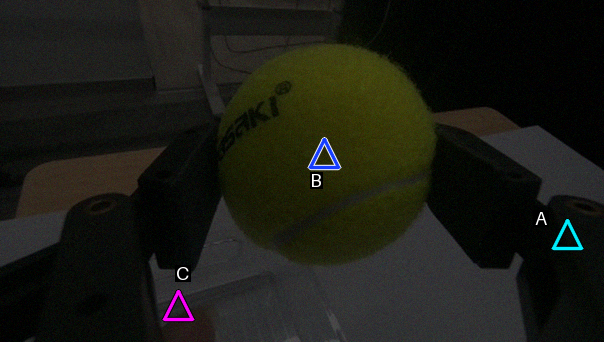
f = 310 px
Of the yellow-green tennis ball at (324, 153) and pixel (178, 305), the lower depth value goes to the yellow-green tennis ball at (324, 153).
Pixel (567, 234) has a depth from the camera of 61 mm.
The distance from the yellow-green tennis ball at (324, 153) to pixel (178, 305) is 234 mm.
